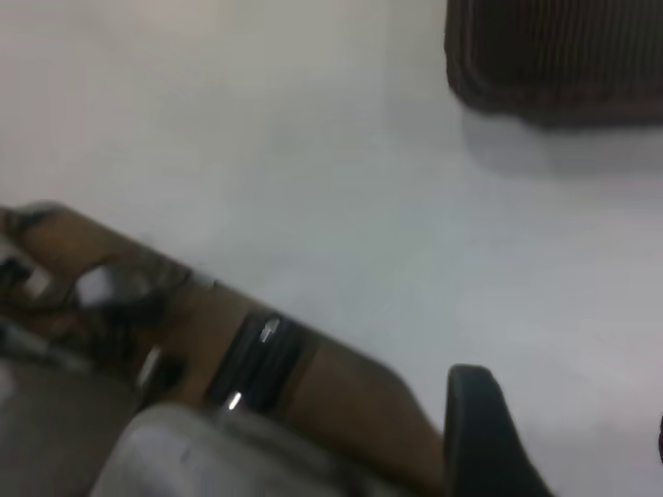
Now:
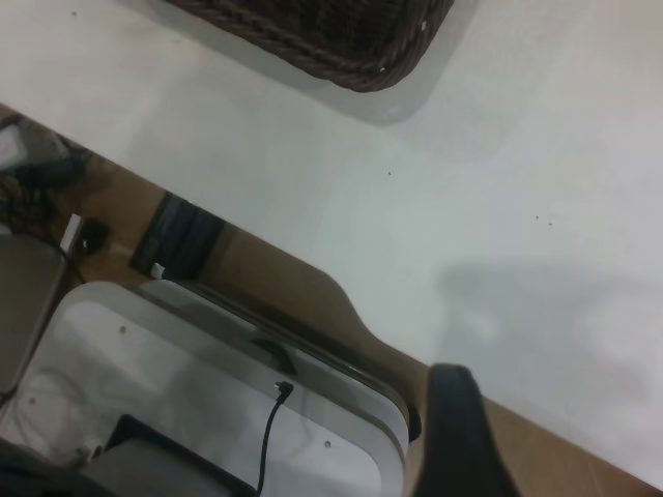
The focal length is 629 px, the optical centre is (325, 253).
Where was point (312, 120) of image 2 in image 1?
[370, 207]
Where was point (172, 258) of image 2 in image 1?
[244, 394]
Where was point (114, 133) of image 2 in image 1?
[175, 230]
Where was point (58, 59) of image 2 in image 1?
[129, 166]
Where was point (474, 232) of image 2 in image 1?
[554, 316]
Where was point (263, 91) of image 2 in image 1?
[321, 182]
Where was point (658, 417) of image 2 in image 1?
out of view
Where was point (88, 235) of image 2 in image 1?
[165, 372]
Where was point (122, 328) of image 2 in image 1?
[183, 456]
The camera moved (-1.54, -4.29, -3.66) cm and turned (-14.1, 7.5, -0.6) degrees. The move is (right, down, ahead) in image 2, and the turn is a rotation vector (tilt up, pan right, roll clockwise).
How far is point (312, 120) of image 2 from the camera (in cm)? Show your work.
Same point in image 1: (370, 207)
Lens distortion: small
Corrected for the turn = (370, 207) rotated by (14.1, -7.5, 0.6) degrees = (289, 45)
Shift in y = 45 - 120 = -75 px
Pixels from centre = 45 - 253 = -208 px
Depth = (focal length · move down - pixels from centre · move ahead) / shift = (629 · (-4.29) - (-208) · (-3.66)) / (-75) = (-2698.41 - 761.28) / (-75) = -3459.69 / (-75) = 46.1 cm
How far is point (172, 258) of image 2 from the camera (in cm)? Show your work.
Same point in image 1: (244, 394)
Lens distortion: small
Corrected for the turn = (244, 394) rotated by (14.1, -7.5, 0.6) degrees = (160, 237)
Shift in y = 237 - 258 = -21 px
Pixels from centre = 237 - 253 = -16 px
Depth = (focal length · move down - pixels from centre · move ahead) / shift = (629 · (-4.29) - (-16) · (-3.66)) / (-21) = (-2698.41 - 58.56) / (-21) = -2756.97 / (-21) = 131.3 cm
